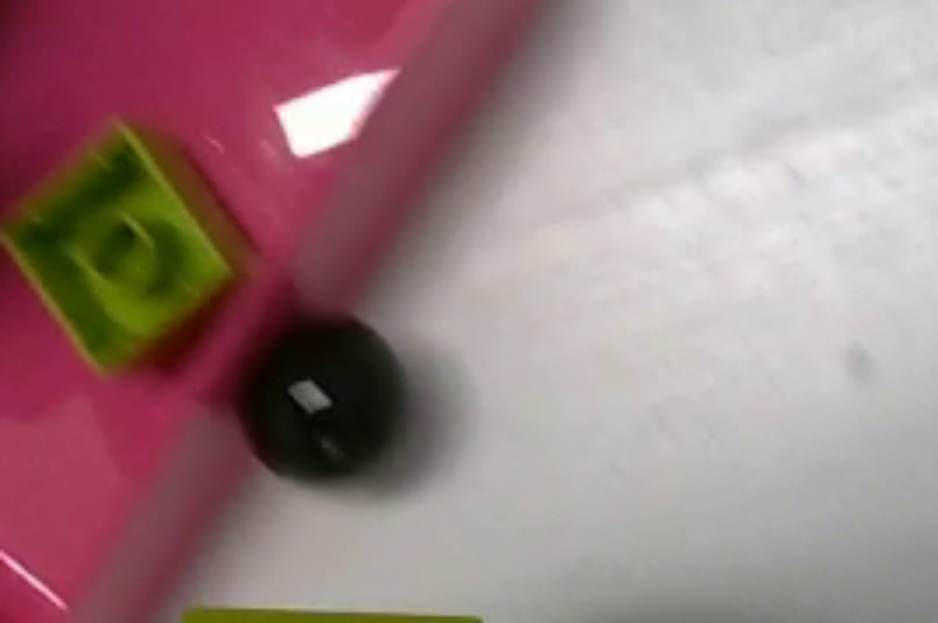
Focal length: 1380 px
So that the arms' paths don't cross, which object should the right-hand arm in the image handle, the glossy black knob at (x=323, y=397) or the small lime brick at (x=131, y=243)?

the glossy black knob

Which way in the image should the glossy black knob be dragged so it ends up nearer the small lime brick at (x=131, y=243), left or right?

left

